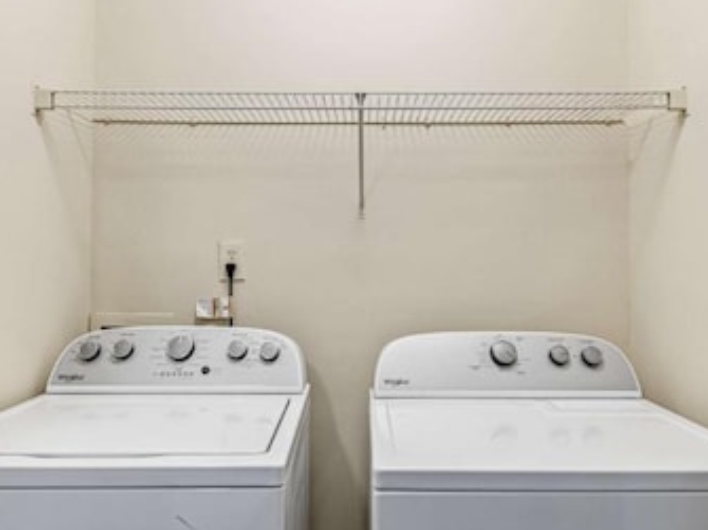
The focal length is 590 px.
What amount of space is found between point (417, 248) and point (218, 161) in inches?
27.4

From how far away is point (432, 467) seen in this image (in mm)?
1024

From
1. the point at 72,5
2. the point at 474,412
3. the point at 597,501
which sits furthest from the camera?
the point at 72,5

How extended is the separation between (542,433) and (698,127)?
90 cm

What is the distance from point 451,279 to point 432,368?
1.08 feet

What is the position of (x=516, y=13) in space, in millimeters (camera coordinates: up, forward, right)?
(803, 1926, 519)

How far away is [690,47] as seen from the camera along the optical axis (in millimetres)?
1587

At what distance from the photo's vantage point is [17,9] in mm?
1531

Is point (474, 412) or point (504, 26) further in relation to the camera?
point (504, 26)

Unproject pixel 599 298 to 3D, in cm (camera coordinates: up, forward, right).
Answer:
(-11, 191, 79)

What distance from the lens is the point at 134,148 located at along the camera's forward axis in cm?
192

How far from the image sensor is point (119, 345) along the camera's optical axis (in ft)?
5.61

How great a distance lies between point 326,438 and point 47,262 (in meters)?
0.98

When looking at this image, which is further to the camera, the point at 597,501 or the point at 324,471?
the point at 324,471

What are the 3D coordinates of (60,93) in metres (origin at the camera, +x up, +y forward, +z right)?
(0.48, 1.67, -0.83)

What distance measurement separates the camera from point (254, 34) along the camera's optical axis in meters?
1.91

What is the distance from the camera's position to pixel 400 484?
3.31ft

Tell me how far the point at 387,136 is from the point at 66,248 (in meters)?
1.04

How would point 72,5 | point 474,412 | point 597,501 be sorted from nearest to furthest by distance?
point 597,501, point 474,412, point 72,5

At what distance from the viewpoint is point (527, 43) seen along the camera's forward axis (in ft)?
6.32

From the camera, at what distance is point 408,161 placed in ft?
6.30

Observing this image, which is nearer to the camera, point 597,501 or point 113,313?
point 597,501

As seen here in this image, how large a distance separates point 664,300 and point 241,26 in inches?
60.2
